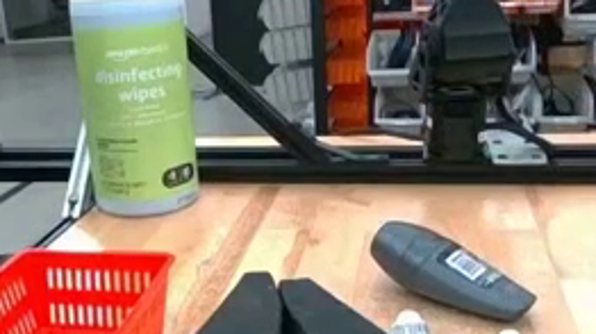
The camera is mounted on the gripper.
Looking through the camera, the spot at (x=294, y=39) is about 2624 mm away.
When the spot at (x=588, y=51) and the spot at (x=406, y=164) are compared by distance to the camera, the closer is the spot at (x=406, y=164).
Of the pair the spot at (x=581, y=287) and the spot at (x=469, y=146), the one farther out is the spot at (x=469, y=146).
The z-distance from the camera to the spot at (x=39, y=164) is 819 mm.
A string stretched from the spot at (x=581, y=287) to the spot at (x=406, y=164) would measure 256 mm.
